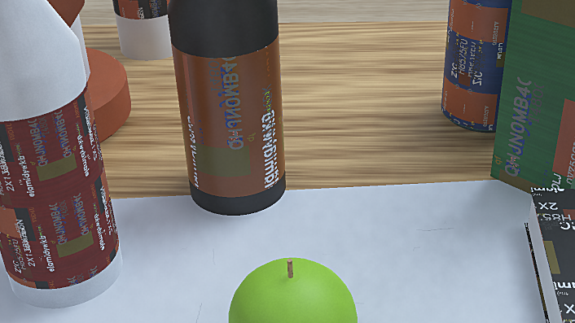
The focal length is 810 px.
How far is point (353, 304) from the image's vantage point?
396 millimetres

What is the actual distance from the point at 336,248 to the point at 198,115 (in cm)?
11.7

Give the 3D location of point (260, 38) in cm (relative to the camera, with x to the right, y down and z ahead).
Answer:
(-1.6, -7.1, 46.6)

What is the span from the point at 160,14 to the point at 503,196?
34.0cm

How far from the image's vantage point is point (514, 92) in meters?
0.508

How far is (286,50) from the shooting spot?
72.9 cm

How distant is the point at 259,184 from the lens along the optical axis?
0.517m

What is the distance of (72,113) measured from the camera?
15.99 inches

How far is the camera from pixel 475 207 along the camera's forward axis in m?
0.523

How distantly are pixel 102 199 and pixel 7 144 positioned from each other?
0.069 m

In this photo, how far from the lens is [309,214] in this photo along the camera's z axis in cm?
52.4

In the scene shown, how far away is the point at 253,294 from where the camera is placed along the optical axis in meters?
0.383

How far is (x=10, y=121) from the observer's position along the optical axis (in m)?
0.390

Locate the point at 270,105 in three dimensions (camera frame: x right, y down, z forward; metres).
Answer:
(-0.010, -0.034, 0.495)

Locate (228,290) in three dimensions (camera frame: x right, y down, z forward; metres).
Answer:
(-0.034, 0.075, 0.466)

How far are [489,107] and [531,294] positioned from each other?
0.172 metres
